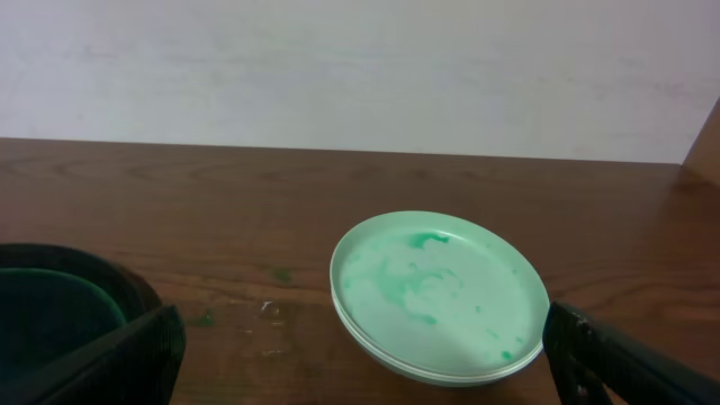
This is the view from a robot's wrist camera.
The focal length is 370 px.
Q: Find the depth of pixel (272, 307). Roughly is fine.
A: 319 mm.
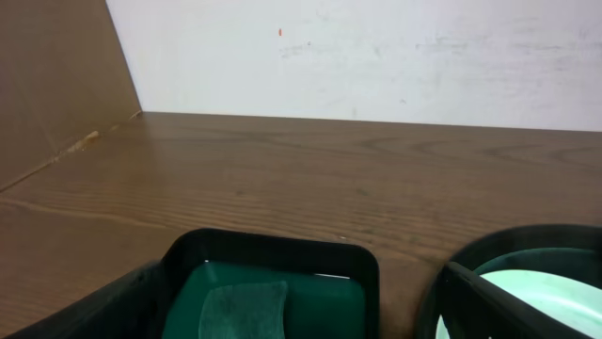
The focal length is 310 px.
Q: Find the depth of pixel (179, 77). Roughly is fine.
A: 618 mm.
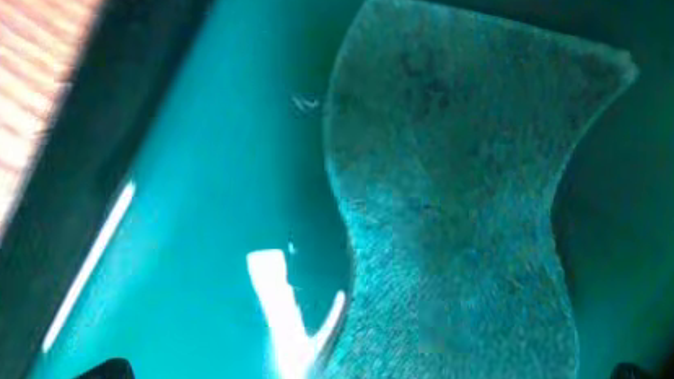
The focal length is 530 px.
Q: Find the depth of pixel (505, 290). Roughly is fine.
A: 141 mm.
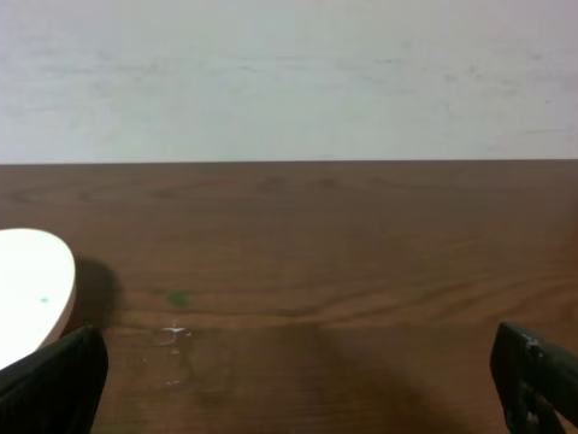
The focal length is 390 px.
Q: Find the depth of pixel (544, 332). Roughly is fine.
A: 324 mm.
